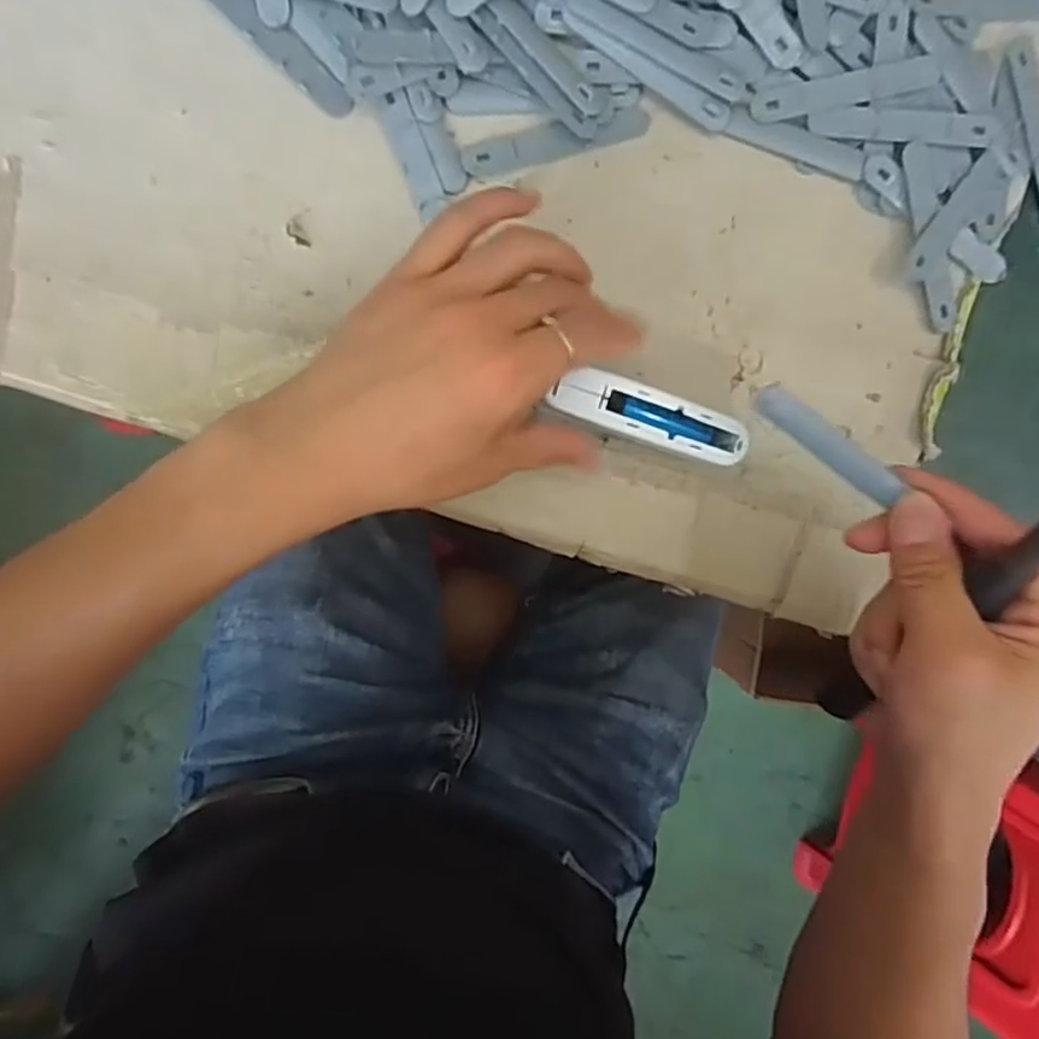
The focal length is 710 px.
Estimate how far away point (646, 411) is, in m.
0.326
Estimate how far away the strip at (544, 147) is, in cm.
34.9
